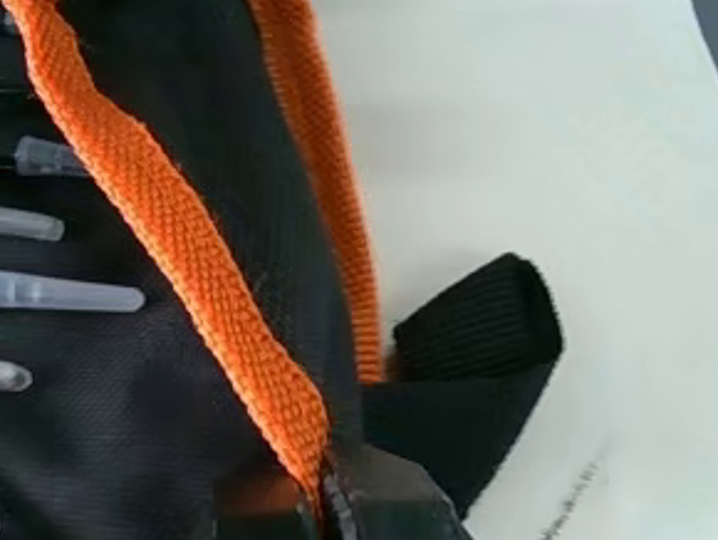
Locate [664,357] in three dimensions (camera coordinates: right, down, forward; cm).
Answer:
(4.9, 1.5, 16.7)

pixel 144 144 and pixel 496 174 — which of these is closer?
pixel 144 144

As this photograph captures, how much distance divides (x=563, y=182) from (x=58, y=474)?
0.104 metres

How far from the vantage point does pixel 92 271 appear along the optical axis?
0.147 metres

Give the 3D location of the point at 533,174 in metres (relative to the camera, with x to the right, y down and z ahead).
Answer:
(0.030, -0.016, 0.182)

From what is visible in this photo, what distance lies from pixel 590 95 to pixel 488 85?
0.020m

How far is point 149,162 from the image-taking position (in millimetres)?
117

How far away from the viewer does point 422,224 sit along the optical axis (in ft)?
0.557

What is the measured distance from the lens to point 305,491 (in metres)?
0.085

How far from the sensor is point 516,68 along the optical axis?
0.641ft

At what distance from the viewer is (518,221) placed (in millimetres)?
175

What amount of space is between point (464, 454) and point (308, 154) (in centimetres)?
5.8

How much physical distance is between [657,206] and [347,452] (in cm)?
11.4

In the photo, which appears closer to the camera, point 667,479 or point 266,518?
point 266,518

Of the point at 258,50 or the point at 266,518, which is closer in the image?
the point at 266,518

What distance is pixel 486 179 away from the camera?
17.9 centimetres

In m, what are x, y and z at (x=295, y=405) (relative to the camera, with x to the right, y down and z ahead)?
(-0.006, 0.013, 0.097)

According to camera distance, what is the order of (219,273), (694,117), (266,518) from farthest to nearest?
(694,117)
(219,273)
(266,518)

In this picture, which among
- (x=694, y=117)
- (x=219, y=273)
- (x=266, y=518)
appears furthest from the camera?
(x=694, y=117)

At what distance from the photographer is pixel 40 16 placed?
13.8 cm

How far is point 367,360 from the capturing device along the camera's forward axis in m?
0.144

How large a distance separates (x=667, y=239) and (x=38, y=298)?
0.110 metres

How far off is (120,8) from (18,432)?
0.066 m
